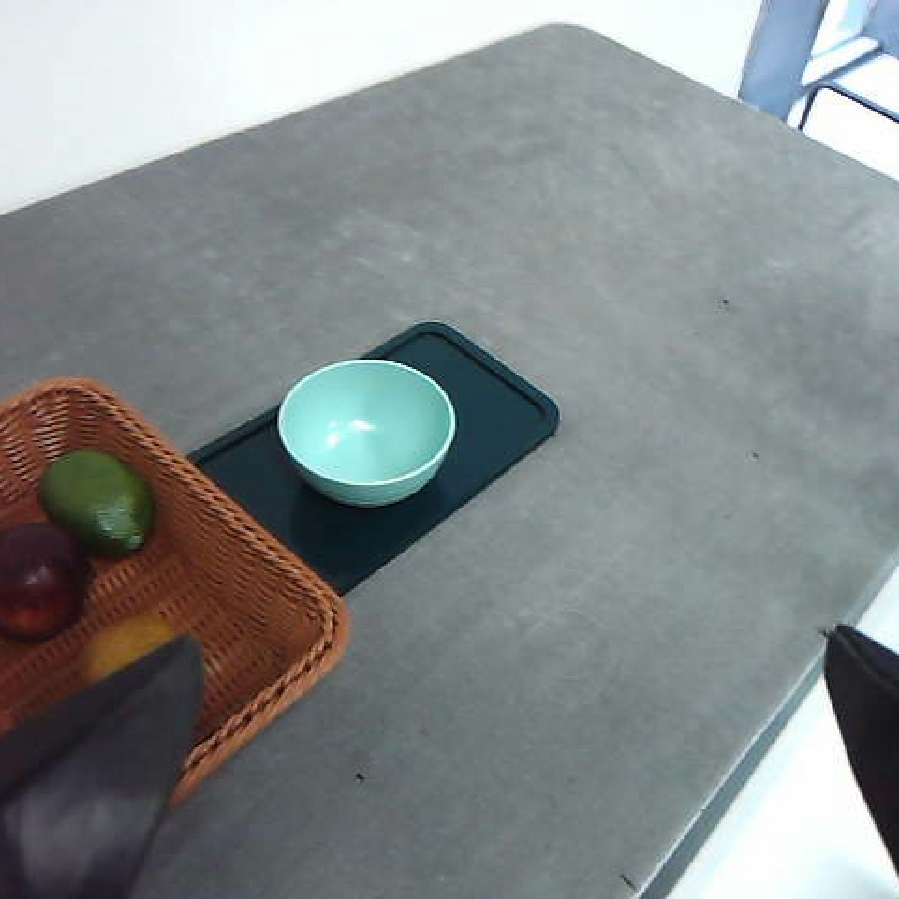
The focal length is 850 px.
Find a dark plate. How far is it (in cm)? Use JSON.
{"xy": [487, 401], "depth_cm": 69.7}
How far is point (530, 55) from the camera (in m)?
1.131
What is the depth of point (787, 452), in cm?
69.9
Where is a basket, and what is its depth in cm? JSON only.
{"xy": [268, 594], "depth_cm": 51.1}
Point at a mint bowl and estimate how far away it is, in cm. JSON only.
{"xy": [368, 431], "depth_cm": 65.3}
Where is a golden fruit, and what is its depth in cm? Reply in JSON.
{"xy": [98, 502], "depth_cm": 51.7}
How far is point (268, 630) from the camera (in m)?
0.520
